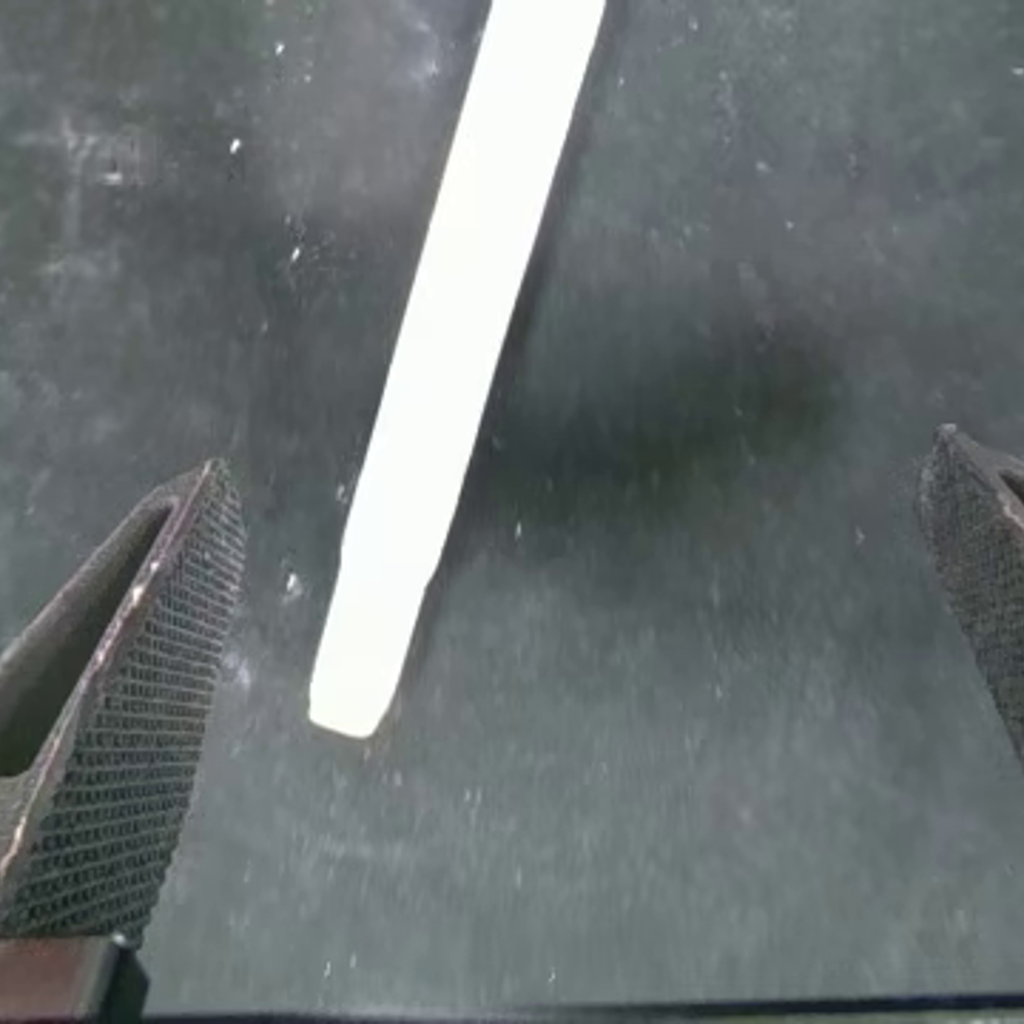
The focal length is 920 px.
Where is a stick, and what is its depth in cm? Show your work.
Location: (453, 339)
Endpoints: (396, 345), (495, 374)
Span in pixels = √((495 − 396)² + (374 − 345)²) = 103 px
True span ≈ 1.7 cm
Depth = focal length × true span / span in pixels = 920 × 1.7 / 103 = 15.2 cm
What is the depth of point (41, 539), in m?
0.17
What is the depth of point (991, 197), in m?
0.15
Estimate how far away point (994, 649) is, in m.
0.10
